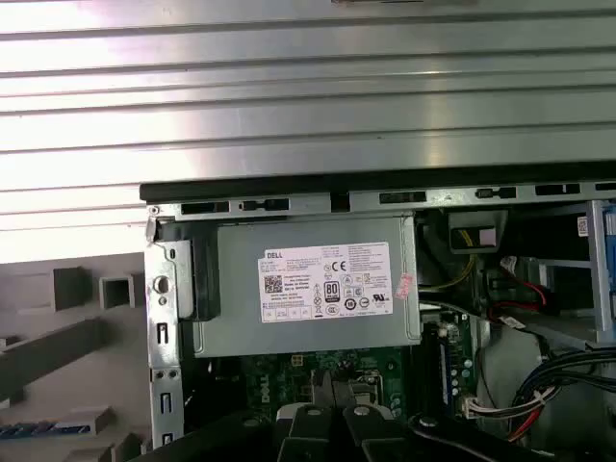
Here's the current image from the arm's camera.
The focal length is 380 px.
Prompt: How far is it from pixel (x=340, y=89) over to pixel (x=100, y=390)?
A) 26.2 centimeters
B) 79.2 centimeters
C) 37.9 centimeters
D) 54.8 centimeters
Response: C

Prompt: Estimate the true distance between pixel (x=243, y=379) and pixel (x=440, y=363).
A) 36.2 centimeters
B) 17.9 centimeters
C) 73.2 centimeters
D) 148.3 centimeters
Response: B

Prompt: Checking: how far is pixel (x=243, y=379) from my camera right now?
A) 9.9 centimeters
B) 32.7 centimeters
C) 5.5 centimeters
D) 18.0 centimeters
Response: B

